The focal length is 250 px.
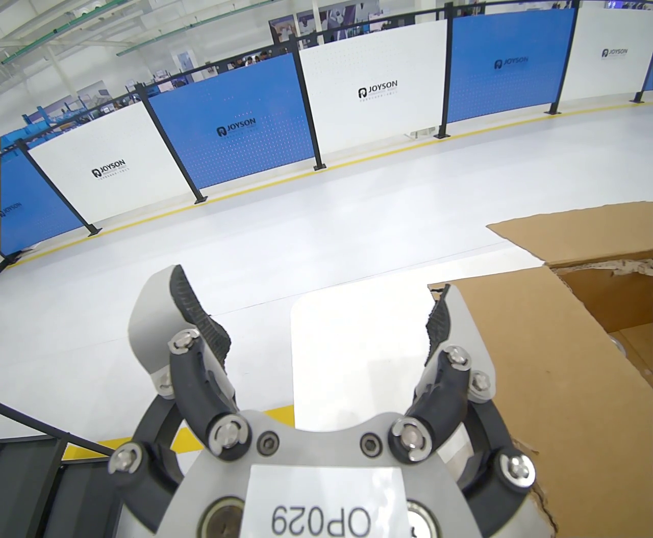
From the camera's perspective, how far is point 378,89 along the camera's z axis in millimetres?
2340

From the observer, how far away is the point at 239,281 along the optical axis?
5.203ft

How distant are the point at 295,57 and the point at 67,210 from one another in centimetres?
292.5

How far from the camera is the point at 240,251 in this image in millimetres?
1843

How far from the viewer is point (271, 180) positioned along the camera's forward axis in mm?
2788

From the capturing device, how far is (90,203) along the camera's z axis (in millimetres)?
2587

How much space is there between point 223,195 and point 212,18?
23.004 ft

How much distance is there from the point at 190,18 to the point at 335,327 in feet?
30.625

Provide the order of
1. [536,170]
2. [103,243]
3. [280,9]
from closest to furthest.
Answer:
[536,170]
[103,243]
[280,9]

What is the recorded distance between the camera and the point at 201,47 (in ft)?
21.807

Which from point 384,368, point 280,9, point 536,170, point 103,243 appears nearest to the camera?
point 384,368

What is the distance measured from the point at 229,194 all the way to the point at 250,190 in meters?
0.247

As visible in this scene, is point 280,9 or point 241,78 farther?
point 280,9

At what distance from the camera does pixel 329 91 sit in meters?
2.301

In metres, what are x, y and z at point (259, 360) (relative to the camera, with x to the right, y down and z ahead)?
(-0.266, 0.413, 1.157)

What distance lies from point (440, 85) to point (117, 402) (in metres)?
3.605

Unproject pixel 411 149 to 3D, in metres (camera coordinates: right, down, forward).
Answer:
(1.052, -1.361, 2.634)

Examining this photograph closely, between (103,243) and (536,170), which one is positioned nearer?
(536,170)

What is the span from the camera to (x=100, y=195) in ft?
8.416

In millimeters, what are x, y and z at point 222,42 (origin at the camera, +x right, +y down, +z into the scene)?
(-2733, -6753, 6690)

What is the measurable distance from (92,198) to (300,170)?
91.83 inches

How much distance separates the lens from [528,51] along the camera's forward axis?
224.7 cm
